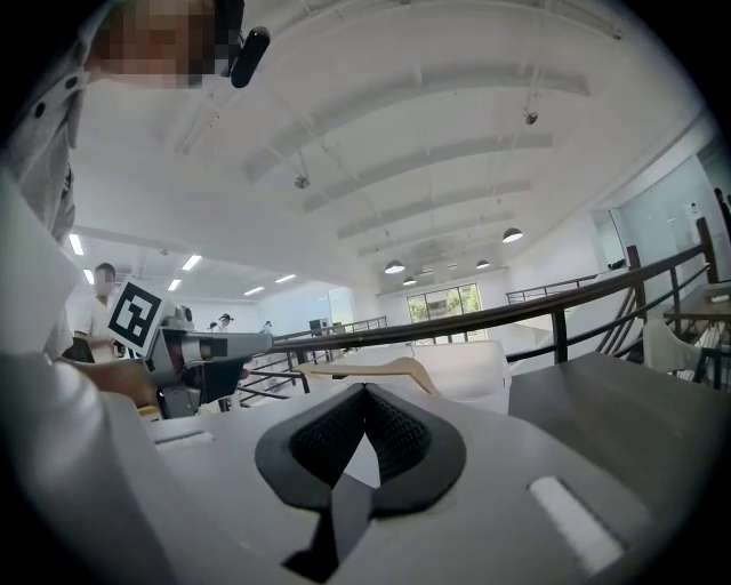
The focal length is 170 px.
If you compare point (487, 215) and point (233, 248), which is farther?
point (487, 215)

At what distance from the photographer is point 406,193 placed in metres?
3.735

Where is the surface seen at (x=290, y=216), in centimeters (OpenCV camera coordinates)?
(-161.8, -175.2, 337.1)

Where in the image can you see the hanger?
(377, 368)

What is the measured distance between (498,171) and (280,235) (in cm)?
510.7

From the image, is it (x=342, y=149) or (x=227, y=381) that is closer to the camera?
(x=227, y=381)

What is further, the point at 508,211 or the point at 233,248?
the point at 508,211

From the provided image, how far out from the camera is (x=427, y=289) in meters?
6.633

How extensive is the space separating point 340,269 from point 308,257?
1486 millimetres

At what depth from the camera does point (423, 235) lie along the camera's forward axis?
521.1 cm

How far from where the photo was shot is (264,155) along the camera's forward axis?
201.3 centimetres

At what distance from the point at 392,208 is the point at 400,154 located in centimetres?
162.0

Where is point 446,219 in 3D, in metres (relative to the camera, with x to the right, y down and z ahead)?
(2.427, -2.342, 4.690)

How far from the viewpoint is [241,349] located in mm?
166

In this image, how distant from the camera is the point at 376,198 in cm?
379.9

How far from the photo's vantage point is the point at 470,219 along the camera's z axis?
472.1 cm

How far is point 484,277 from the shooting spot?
6099 millimetres

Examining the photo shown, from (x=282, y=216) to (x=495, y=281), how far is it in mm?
7505
